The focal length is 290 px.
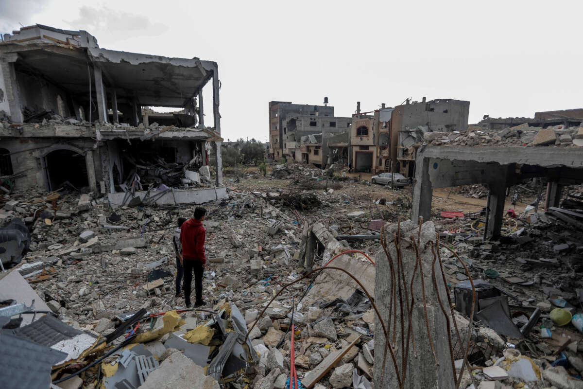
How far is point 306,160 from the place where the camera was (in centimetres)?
3984

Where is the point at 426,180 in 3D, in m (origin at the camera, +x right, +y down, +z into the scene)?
(3.88, -0.41, 8.23)

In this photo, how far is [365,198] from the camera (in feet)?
60.2

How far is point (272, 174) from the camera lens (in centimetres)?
2962

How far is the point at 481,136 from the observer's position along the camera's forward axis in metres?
7.22

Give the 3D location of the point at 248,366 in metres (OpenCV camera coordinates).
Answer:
(-0.50, 1.98, 3.31)

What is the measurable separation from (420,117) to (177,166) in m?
21.4

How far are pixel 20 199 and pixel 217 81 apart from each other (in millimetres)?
10174

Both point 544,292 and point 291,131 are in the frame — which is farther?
point 291,131

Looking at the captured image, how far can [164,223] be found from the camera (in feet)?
38.2

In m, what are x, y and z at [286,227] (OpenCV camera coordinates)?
(-0.20, 1.30, 11.38)

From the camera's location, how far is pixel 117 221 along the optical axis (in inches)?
452

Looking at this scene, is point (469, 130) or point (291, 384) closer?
point (291, 384)

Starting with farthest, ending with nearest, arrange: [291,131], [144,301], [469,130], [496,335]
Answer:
[291,131] > [469,130] > [144,301] > [496,335]

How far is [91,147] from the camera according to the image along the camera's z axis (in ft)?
43.4

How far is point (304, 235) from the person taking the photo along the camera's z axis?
7527 mm

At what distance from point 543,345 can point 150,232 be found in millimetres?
11282

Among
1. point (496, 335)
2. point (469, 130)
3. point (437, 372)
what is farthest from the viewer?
point (469, 130)

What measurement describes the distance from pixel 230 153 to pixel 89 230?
2909 centimetres

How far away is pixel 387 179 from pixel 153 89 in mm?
18514

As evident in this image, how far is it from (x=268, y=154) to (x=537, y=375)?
5225cm

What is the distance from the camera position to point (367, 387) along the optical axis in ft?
9.86

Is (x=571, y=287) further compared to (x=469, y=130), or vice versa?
(x=469, y=130)
